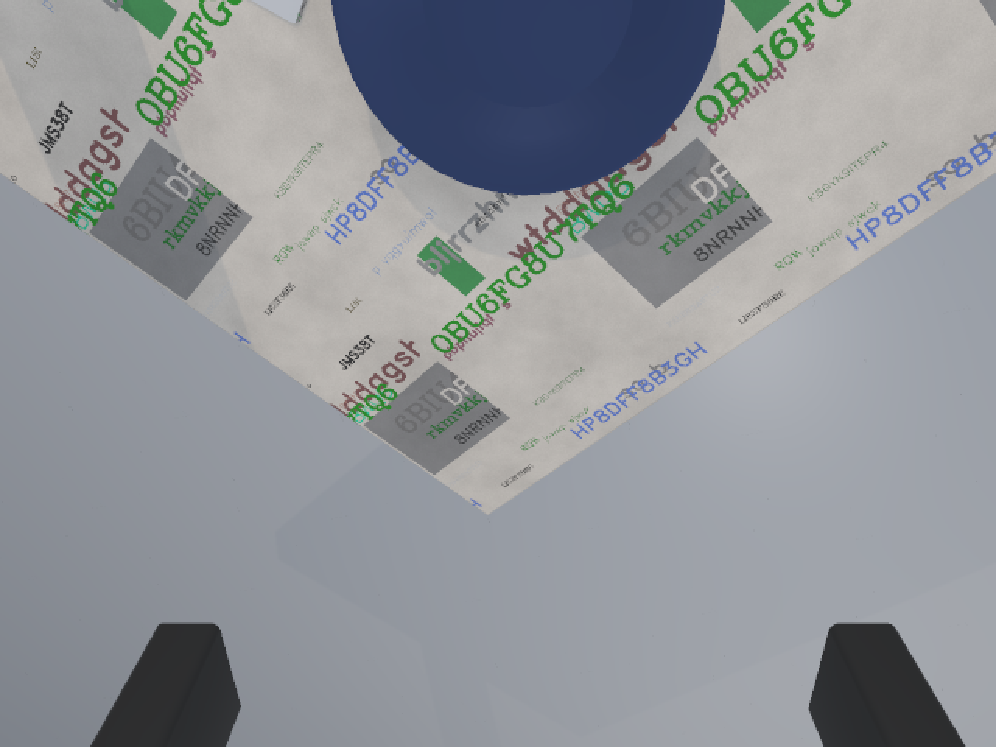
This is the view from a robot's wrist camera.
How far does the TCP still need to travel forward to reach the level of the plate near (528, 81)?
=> 271 mm
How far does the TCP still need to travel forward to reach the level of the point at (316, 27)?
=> 277 mm
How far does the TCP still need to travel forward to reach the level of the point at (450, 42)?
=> 270 mm
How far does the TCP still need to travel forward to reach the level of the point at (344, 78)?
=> 280 mm
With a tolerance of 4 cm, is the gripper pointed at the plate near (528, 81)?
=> no
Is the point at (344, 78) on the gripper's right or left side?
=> left
